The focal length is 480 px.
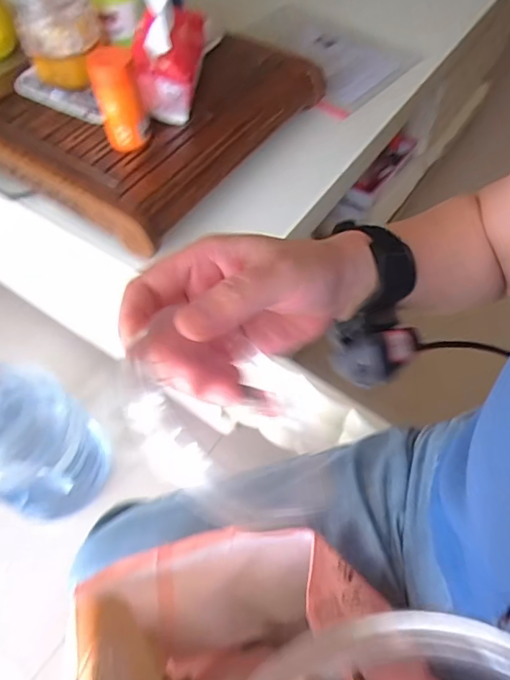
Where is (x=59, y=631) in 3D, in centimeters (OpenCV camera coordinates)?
(-32.4, 48.3, 80.0)

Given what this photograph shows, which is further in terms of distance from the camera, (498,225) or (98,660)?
(498,225)

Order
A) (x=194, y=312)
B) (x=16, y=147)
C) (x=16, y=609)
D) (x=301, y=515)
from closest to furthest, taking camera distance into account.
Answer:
(x=194, y=312)
(x=301, y=515)
(x=16, y=147)
(x=16, y=609)

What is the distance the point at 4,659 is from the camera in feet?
2.464

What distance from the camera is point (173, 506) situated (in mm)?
486

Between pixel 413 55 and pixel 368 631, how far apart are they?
3.174 ft

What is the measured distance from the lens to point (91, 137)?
0.632 meters

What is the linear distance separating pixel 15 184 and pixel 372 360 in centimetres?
61.0

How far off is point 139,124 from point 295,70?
0.933ft

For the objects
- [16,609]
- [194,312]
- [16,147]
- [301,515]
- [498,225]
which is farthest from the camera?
[16,609]

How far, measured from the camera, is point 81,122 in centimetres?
63.6

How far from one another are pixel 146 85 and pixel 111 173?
114 mm

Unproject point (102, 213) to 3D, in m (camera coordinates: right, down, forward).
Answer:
(-0.186, -0.154, 0.588)

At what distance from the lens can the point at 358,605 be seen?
38.5 cm

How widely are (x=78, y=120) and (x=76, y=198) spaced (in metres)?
0.126

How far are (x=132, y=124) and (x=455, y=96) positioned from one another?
1.039m

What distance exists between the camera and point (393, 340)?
12.04 inches

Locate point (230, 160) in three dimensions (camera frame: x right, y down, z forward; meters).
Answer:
(-0.032, -0.240, 0.647)

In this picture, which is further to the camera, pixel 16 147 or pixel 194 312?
pixel 16 147

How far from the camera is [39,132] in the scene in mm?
632

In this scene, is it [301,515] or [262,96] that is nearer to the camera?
[301,515]

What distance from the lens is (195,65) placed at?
68.8cm

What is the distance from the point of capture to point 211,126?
2.095ft
